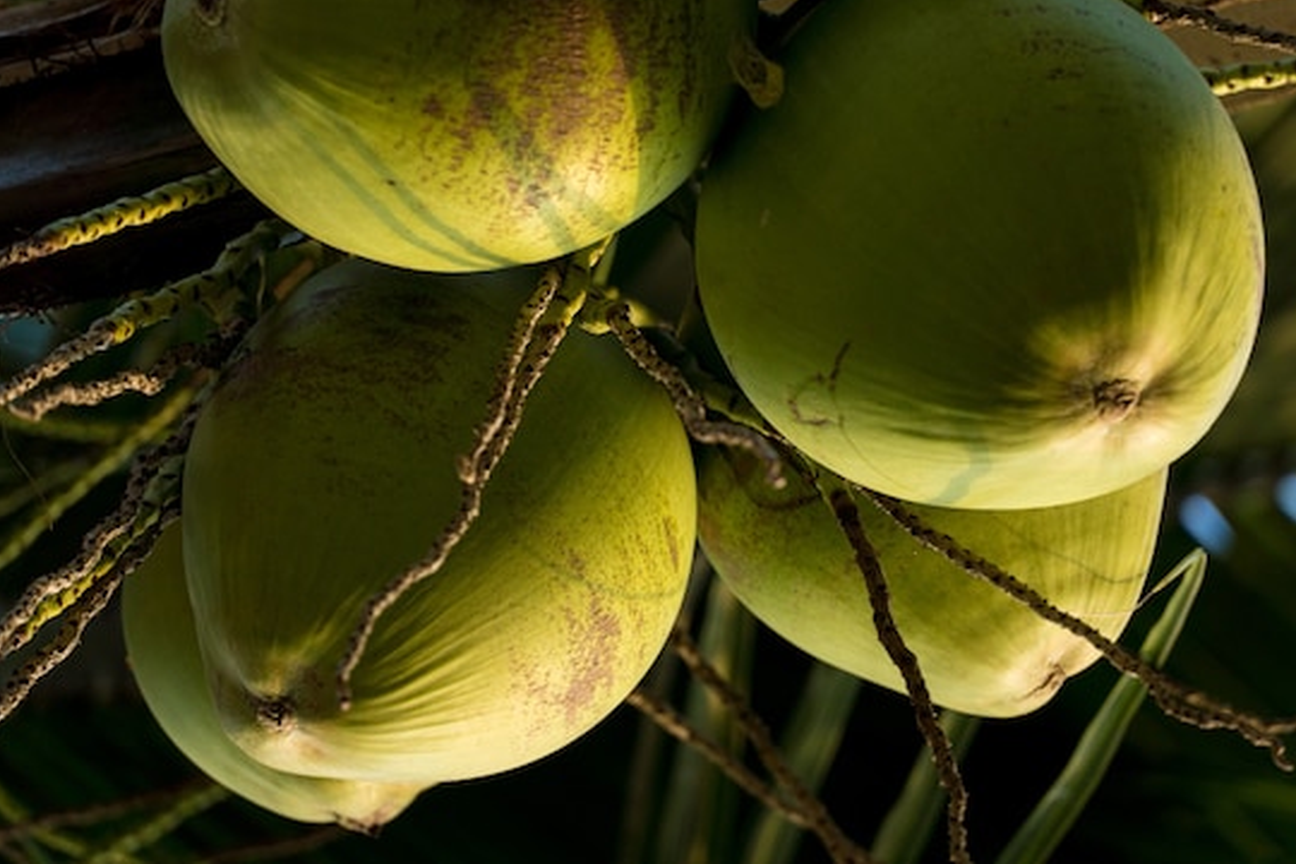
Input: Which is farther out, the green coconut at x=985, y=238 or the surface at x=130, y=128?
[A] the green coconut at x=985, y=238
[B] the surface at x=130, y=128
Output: [B] the surface at x=130, y=128
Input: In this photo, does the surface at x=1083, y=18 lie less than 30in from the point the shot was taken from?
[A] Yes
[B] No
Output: [B] No
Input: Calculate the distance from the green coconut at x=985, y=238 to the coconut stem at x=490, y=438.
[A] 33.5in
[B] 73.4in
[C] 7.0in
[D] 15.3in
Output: [C] 7.0in
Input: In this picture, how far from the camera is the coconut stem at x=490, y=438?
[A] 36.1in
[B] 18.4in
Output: [A] 36.1in
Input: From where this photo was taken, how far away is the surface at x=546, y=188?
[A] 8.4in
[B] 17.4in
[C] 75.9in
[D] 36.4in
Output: [D] 36.4in
